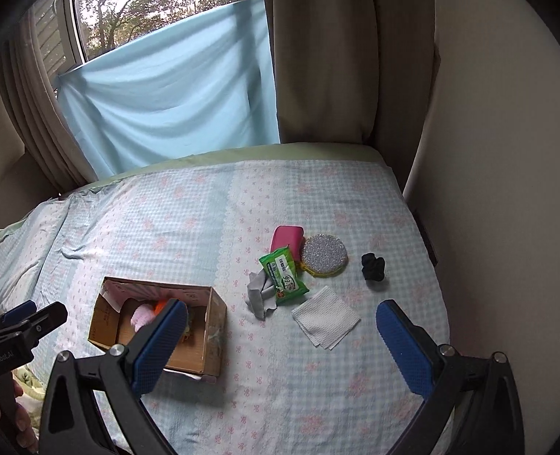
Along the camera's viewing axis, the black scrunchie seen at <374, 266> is 45.1cm out.
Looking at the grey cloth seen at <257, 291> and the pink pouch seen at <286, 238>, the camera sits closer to the grey cloth.
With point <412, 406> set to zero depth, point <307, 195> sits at 38.2cm.
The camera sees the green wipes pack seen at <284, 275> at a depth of 46.4cm.
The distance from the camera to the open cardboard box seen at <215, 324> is 39.6cm.
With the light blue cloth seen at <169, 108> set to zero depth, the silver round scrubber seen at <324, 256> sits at -39.7cm.
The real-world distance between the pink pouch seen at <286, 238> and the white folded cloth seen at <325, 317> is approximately 20.2cm.
